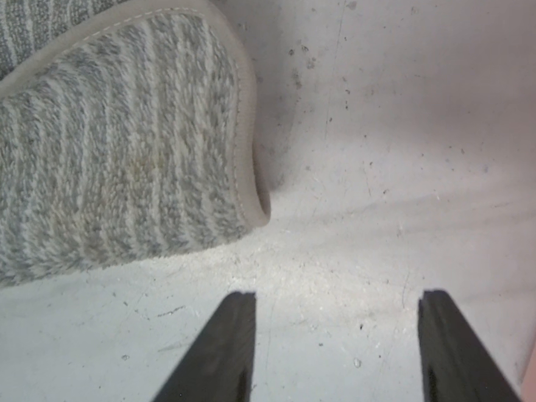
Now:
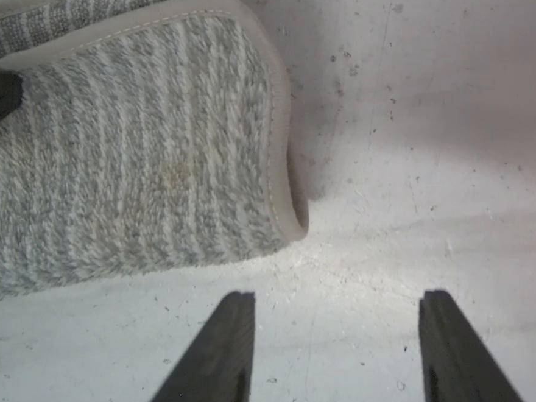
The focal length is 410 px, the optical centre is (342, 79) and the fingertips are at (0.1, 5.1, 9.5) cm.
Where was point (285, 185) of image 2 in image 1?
[250, 174]
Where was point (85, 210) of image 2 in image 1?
[42, 206]
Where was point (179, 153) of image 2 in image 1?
[144, 146]
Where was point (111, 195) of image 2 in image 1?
[70, 191]
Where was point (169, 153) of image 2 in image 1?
[133, 147]
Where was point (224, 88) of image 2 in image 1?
[191, 82]
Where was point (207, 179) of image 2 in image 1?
[172, 170]
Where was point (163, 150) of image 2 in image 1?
[127, 144]
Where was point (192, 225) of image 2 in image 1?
[156, 217]
